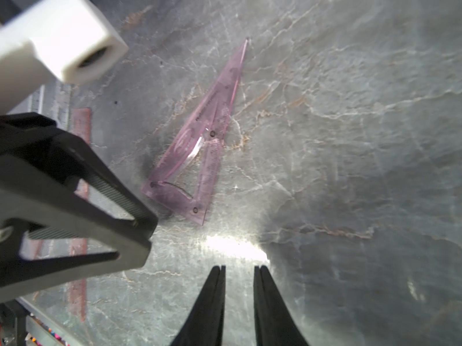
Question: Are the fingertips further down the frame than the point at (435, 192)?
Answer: yes

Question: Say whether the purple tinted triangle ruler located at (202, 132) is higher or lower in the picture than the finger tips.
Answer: higher

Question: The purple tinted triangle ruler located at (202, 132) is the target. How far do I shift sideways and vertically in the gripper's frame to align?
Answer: left: 0.025 metres, up: 0.048 metres

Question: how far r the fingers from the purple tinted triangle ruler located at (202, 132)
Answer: 0.089 metres

